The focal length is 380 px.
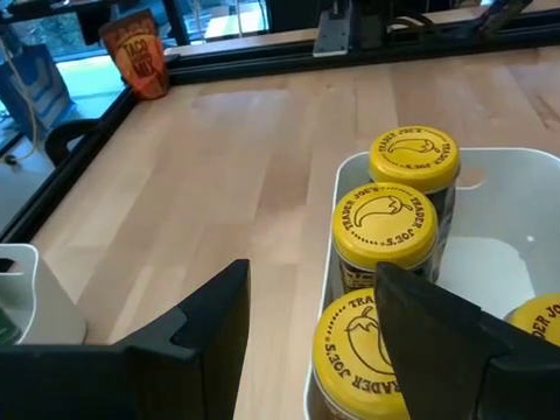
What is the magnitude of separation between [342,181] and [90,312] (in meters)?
0.233

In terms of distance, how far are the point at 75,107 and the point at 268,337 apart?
3.084m

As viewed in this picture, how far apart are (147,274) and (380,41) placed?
1.459 ft

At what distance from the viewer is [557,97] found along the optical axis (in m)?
0.420

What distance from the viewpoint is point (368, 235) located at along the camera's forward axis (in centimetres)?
17.4

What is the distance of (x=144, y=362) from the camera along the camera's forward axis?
0.040m

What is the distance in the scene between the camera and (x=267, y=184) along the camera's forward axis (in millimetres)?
392

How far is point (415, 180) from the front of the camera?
0.656ft

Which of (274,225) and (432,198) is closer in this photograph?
(432,198)

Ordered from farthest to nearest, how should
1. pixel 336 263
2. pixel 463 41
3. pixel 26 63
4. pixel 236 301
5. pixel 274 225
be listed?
1. pixel 26 63
2. pixel 463 41
3. pixel 274 225
4. pixel 336 263
5. pixel 236 301

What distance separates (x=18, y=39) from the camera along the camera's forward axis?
2.350 m

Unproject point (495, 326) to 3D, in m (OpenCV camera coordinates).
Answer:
(0.038, 0.021, 0.068)

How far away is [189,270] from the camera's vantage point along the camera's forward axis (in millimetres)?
326

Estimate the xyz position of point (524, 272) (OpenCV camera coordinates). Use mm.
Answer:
(172, 44, 269)

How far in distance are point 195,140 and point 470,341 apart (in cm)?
45.4

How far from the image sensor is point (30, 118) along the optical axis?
2407 mm

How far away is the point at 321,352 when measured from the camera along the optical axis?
0.457ft

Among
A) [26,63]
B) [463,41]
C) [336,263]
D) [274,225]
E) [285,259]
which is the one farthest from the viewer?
[26,63]

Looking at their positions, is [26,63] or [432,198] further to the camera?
[26,63]

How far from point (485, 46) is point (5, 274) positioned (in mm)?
603

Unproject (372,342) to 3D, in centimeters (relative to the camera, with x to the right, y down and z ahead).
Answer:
(3.3, 4.8, 13.7)

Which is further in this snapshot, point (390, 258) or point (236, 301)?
point (390, 258)

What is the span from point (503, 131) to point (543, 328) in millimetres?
325
